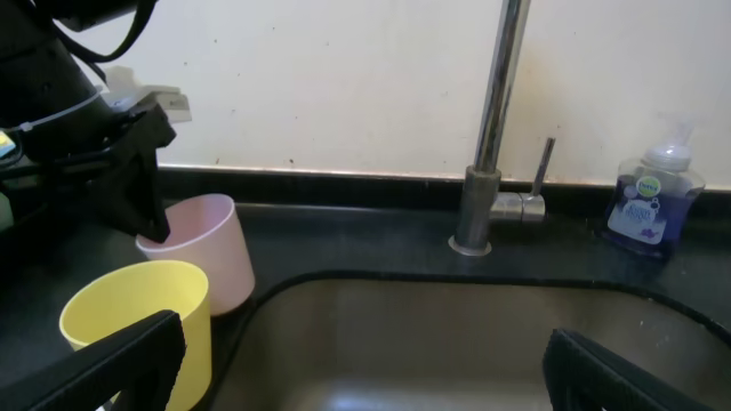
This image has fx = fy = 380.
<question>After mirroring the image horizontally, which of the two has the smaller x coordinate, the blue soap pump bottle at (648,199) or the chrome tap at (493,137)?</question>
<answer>the blue soap pump bottle</answer>
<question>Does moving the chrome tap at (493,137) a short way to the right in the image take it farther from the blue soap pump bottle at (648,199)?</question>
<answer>no</answer>
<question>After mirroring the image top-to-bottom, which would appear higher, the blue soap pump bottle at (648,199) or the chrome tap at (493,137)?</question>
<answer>the blue soap pump bottle</answer>
